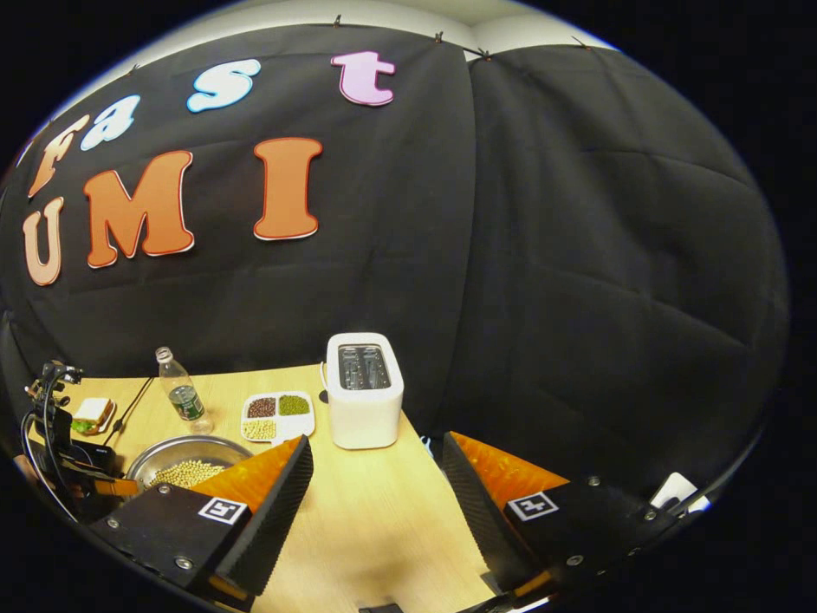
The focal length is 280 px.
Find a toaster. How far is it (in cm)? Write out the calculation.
Location: (364, 390)
Edge pixels: (327, 393), (403, 387)
Apparent span = √((403 − 327)² + (393 − 387)²) = 76 px
Real span ≈ 11.8 cm
Distance = focal length × real span ÷ apparent span = 280 × 11.8 ÷ 76 = 43.5 cm
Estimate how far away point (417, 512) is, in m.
0.323
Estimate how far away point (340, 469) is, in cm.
41.7
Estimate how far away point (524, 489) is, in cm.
7.5
